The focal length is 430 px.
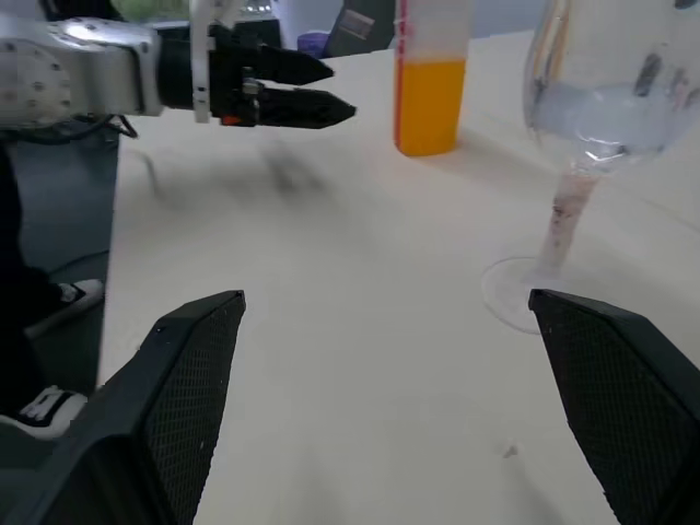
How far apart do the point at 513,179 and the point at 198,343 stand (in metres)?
0.353

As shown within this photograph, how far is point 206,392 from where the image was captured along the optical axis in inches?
3.01

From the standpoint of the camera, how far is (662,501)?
6.2 centimetres

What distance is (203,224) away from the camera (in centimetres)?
33.6

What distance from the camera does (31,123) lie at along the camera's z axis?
301mm

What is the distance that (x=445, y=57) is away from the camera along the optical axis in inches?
14.46

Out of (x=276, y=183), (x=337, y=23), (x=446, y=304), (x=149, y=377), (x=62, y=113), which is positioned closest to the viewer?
(x=149, y=377)

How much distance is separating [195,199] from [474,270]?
0.235 m

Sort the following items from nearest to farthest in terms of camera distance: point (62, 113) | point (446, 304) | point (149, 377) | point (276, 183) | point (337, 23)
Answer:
point (149, 377)
point (446, 304)
point (62, 113)
point (276, 183)
point (337, 23)

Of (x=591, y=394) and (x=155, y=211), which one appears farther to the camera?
(x=155, y=211)

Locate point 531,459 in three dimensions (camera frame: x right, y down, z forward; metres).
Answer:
(0.079, 0.081, 0.177)

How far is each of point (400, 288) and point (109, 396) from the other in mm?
218

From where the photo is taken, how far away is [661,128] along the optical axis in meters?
0.173

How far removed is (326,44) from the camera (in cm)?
101.5

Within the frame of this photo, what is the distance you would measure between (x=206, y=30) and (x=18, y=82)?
0.420 ft

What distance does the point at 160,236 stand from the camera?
32.5cm

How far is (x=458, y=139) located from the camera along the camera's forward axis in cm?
44.1

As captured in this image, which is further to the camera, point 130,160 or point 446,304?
point 130,160

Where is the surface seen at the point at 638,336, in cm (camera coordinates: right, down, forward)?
(5.0, 1.2, 7.2)

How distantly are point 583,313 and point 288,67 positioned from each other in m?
0.330

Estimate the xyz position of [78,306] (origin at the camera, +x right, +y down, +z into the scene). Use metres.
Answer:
(-0.733, 0.116, 1.199)

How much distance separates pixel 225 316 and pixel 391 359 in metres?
0.148
